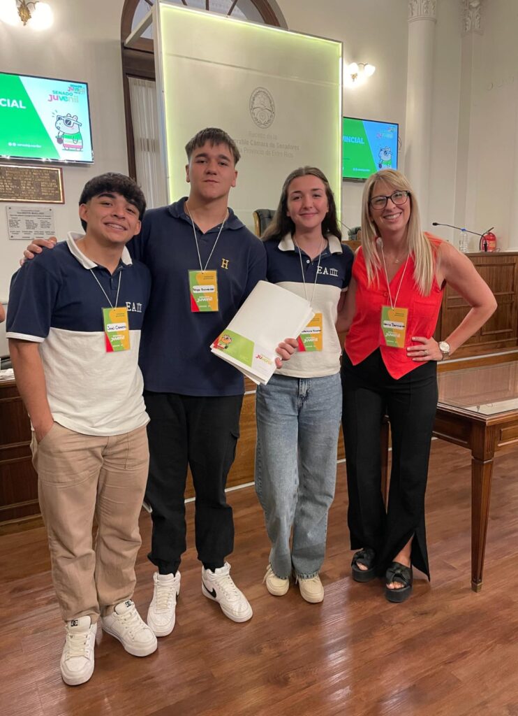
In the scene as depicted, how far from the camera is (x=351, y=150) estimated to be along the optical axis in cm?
580

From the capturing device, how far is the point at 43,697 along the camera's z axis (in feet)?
4.91

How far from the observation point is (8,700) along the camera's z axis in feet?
4.91

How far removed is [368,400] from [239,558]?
923mm

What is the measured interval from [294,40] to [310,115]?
691mm

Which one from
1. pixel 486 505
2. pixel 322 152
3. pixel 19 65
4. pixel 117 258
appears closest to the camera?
pixel 117 258

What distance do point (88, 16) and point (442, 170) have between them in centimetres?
430

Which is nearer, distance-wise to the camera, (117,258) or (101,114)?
(117,258)

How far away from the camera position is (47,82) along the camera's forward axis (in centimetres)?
412

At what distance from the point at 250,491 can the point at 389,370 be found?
1436mm

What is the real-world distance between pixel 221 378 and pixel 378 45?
5.69 meters

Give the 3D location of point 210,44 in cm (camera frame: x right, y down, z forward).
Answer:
(-43, -278, 461)

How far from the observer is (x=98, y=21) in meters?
4.35

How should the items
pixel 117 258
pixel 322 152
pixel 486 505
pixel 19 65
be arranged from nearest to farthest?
pixel 117 258 < pixel 486 505 < pixel 19 65 < pixel 322 152

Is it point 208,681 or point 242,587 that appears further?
point 242,587

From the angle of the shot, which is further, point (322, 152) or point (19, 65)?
point (322, 152)

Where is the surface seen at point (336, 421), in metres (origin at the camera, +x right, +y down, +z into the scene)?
(0.27, 0.22, 1.82)

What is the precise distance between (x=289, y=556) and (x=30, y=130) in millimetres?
3835

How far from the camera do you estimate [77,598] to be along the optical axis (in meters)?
1.54

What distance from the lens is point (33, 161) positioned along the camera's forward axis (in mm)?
4172

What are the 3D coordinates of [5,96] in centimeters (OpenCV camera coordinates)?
(-194, -200, 397)

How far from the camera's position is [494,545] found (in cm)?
229

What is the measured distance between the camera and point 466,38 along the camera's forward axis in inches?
247
